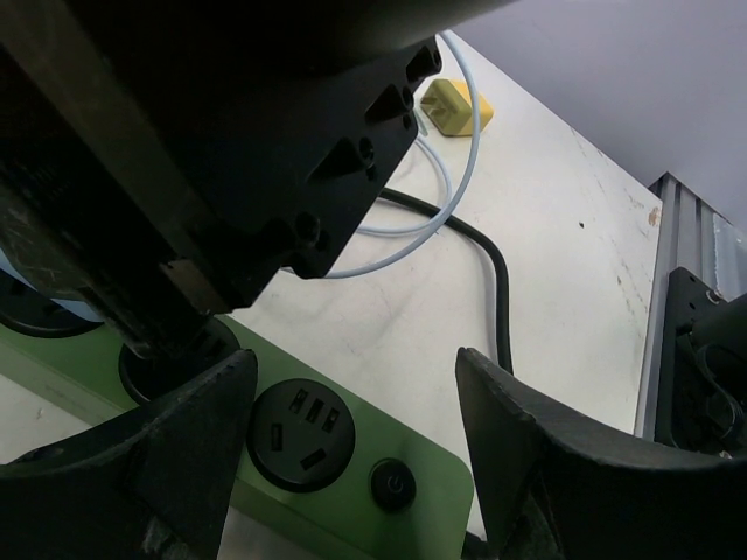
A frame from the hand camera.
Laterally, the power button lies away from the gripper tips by 0.5 in to the right.
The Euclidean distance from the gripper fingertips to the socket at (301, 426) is 1.1 in.
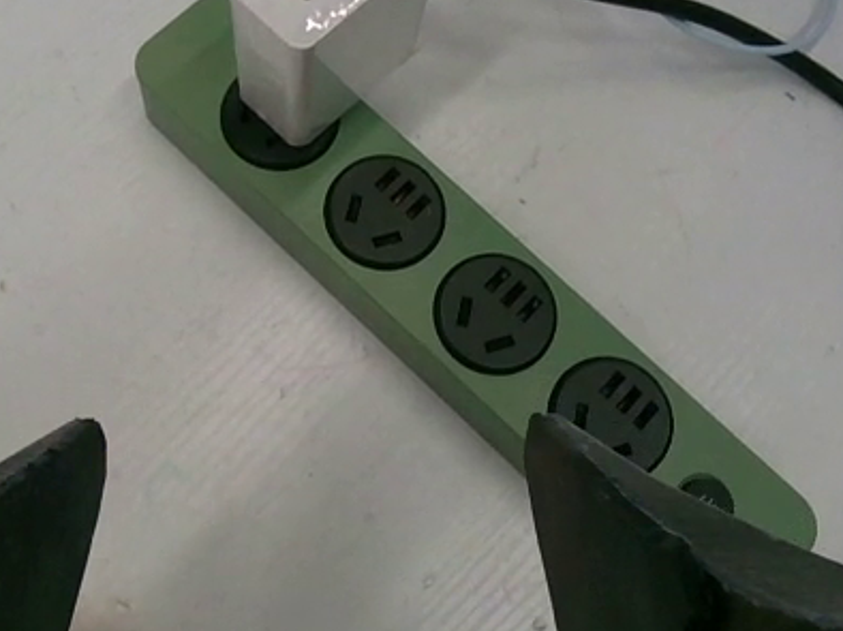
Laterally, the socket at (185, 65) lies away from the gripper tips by 1.8 in to the left.
